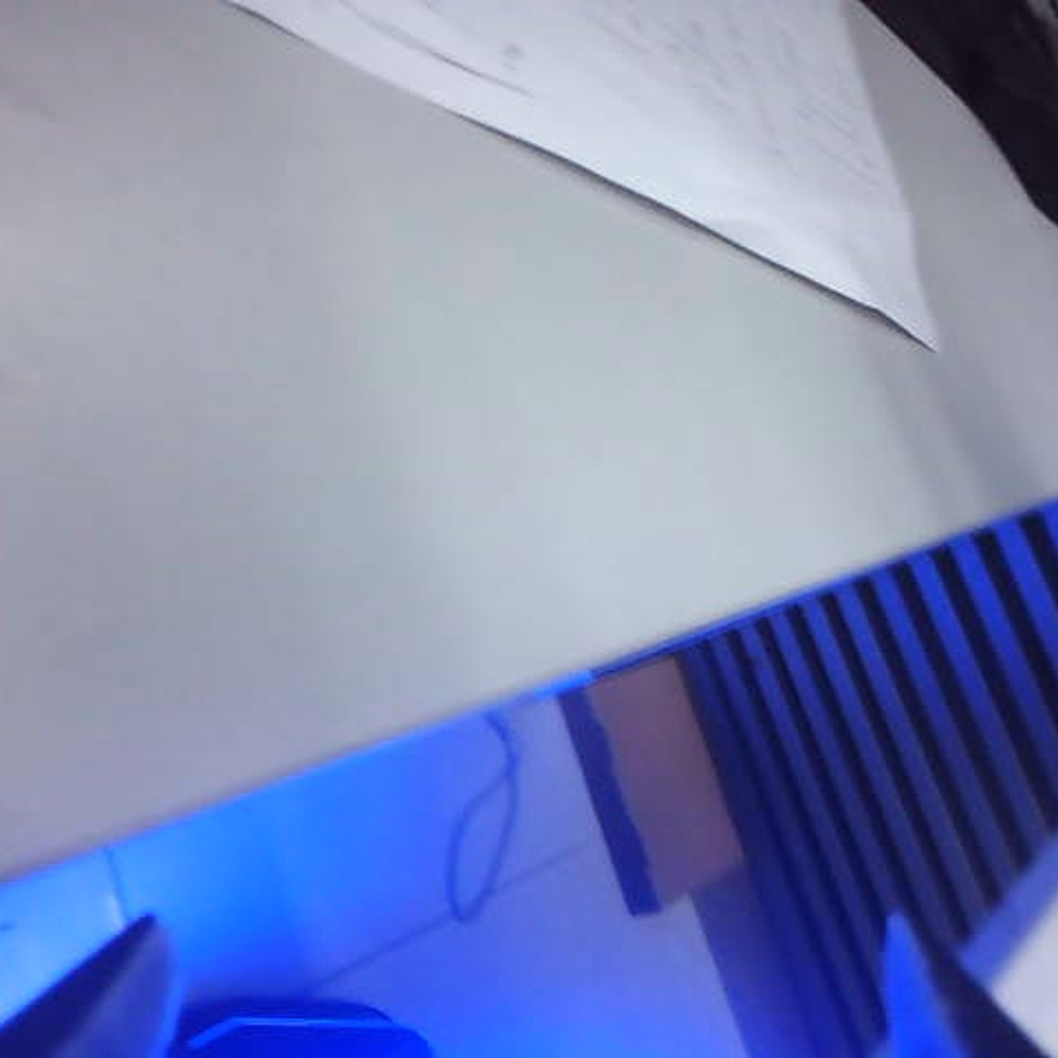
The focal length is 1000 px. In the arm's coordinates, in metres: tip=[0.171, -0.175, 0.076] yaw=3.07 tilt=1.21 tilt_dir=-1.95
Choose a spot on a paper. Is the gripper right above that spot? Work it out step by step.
Paper: at (673, 109)
Spot straight below the gripper: (259, 1008)
Gap right in the image ~ 0.064 m
Gap up in the image ~ 0.250 m
Image right, in the arm's axes = (cos(yaw), sin(yaw)) = (cos(3.07), sin(3.07)) = (-0.997, 0.072)
Image up, in the arm's axes = (-sin(yaw), cos(yaw)) = (-0.072, -0.997)
Move = gap right * image right + gap up * image up = 0.064 * (-0.997, 0.072) + 0.250 * (-0.072, -0.997) = (-0.082, -0.245) m
New position = tip + move = (0.171, -0.175) + (-0.082, -0.245) = (0.089, -0.420) m
Distance to move = sqrt((-0.082)**2 + (-0.245)**2) = 0.258 m
Lined up (within 0.02 m)? 0.258 >= 0.02, so no
